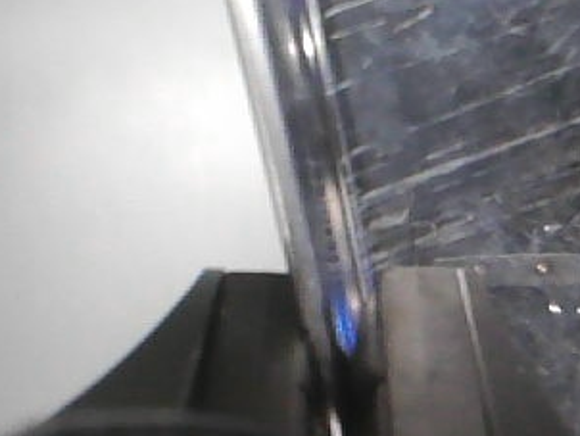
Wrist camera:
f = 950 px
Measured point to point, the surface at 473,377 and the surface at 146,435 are 3.5 cm apart.
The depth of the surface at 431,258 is 16.9 cm.
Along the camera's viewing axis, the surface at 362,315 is 11.3 cm out.
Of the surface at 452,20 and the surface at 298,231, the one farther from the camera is the surface at 452,20.
